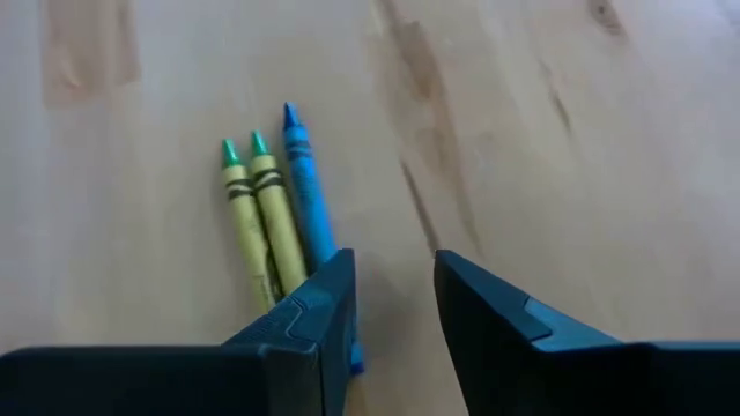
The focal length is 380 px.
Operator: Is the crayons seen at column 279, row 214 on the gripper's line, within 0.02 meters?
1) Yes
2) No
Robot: 2
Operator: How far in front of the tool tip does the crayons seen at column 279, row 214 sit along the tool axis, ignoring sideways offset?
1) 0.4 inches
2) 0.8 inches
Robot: 2
